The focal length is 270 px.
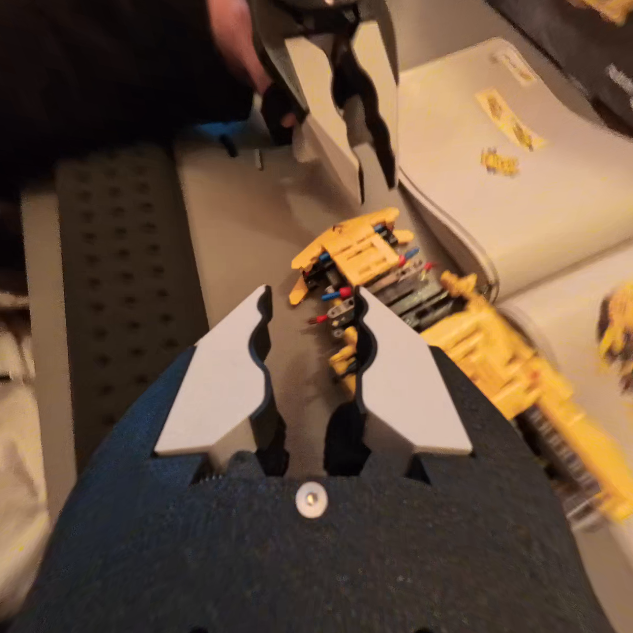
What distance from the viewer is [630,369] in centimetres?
19.4

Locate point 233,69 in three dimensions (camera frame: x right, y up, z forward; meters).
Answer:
(-0.068, 0.203, 0.219)

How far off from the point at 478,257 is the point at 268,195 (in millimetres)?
194

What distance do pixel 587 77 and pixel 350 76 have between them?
0.277 metres

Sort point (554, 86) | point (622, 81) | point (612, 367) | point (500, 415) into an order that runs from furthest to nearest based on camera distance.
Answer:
point (554, 86) > point (622, 81) > point (612, 367) > point (500, 415)

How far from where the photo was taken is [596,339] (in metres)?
0.188

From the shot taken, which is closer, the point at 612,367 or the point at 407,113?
the point at 612,367

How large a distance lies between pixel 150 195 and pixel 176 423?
0.246m

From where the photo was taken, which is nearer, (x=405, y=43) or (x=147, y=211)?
(x=147, y=211)

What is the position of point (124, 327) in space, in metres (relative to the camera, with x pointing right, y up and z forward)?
(-0.148, -0.009, 0.204)

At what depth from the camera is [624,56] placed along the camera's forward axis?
243mm

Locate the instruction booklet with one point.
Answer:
[513, 205]

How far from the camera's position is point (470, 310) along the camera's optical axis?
0.517 feet

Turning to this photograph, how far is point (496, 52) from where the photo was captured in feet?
0.955

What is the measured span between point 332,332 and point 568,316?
171mm

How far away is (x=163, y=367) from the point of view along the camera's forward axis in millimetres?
199

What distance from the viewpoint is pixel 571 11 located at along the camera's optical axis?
0.849 feet

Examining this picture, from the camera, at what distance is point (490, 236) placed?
0.210 meters
